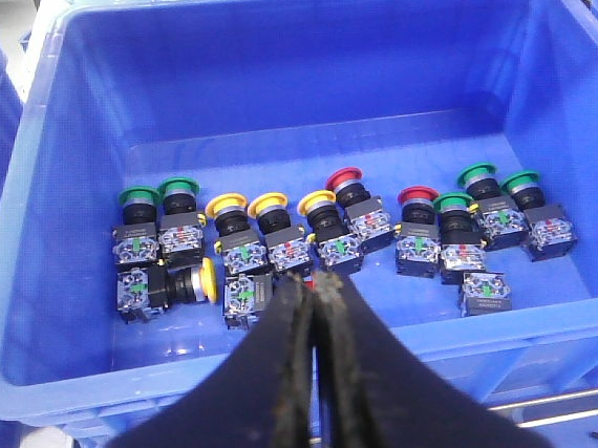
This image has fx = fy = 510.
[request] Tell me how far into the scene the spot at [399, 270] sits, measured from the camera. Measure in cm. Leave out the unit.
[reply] 44.7
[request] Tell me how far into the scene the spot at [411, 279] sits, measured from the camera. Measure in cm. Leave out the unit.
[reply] 45.0
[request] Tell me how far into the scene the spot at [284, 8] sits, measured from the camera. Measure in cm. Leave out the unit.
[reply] 43.3
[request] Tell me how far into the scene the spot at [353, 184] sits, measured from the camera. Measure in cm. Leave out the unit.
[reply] 47.5
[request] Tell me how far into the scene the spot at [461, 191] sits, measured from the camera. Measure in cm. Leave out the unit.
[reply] 50.0
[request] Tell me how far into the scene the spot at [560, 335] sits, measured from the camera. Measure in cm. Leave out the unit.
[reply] 26.2
